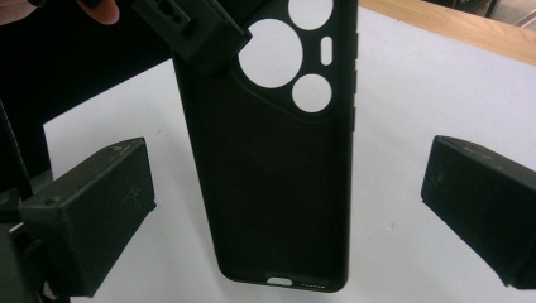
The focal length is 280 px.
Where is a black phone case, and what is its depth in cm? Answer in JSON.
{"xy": [272, 149], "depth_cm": 13.3}
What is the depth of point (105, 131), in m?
0.363
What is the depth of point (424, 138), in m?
0.262
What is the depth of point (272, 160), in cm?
13.6
